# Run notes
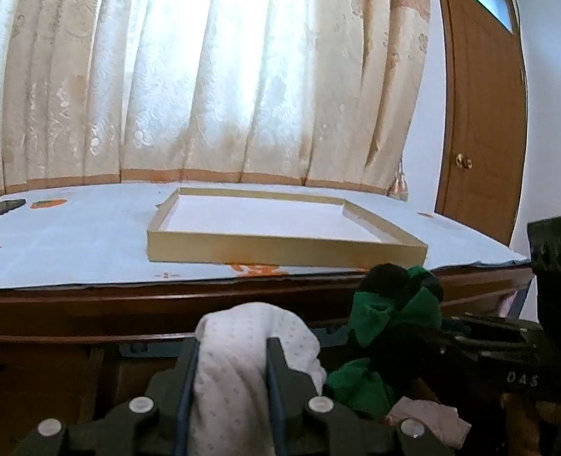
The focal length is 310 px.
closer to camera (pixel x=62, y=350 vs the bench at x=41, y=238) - pixel x=62, y=350
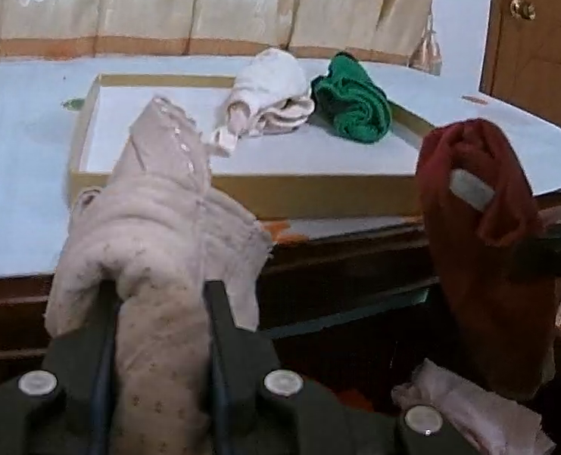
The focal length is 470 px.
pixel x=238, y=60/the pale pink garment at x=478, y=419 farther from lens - pixel x=238, y=60
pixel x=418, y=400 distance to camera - 33.1 cm
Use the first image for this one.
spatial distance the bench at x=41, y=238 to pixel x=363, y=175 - 87.0 cm
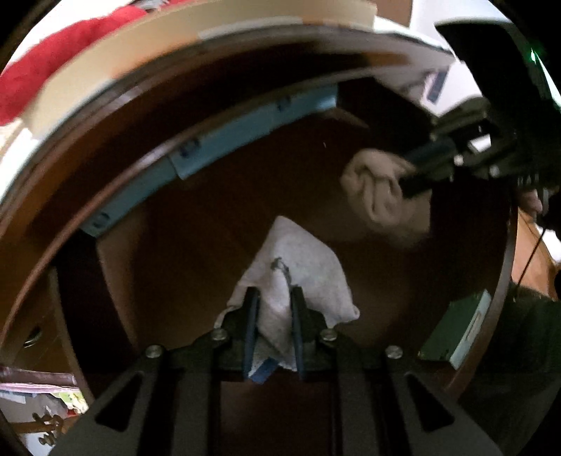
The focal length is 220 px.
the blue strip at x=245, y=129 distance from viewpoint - 23.4 cm
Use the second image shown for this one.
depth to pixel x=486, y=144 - 17.8 cm
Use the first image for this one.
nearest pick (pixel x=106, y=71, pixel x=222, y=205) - pixel x=222, y=205
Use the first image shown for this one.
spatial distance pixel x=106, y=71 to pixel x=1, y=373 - 66.6 cm
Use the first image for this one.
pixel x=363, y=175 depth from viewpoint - 93.8 cm
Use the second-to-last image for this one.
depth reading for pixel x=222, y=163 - 33.7 cm
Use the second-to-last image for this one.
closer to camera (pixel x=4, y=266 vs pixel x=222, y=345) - pixel x=222, y=345
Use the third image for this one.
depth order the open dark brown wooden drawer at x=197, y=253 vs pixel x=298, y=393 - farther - the open dark brown wooden drawer at x=197, y=253
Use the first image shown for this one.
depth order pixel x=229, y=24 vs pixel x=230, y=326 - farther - pixel x=229, y=24
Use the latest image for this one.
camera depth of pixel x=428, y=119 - 16.4 cm
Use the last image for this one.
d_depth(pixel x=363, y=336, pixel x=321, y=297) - 3.3 cm
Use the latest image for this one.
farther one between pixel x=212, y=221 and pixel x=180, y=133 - pixel x=212, y=221
